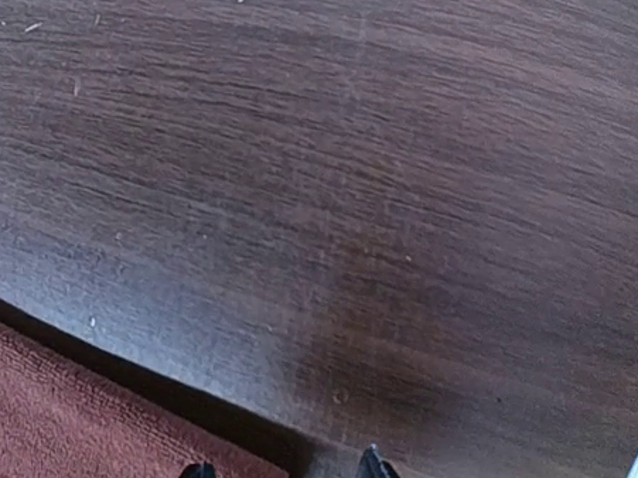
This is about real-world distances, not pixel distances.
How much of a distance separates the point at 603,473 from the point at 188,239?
0.474ft

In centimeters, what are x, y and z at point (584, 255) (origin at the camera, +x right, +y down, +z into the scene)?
(7.4, 0.5, 11.9)

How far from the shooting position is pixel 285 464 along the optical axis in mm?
126

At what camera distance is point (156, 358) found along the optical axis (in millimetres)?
127

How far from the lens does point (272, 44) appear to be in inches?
4.83

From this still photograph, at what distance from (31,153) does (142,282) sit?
0.055 meters

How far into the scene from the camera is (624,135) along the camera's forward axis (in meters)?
0.117

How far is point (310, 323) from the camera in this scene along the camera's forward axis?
12.4 cm

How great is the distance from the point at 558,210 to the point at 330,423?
8.5 cm

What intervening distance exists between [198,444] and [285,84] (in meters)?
0.101

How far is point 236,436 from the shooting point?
0.127m

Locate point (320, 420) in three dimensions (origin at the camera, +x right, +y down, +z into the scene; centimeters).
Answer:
(0.1, 5.0, 12.5)

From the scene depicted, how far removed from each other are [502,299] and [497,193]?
2.8 cm

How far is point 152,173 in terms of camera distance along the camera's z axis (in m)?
0.126

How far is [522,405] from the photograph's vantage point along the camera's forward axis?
0.398 feet

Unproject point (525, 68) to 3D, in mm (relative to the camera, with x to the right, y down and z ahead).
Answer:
(58, -46, 119)

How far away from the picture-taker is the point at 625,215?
0.118 metres

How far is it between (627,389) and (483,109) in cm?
9.3
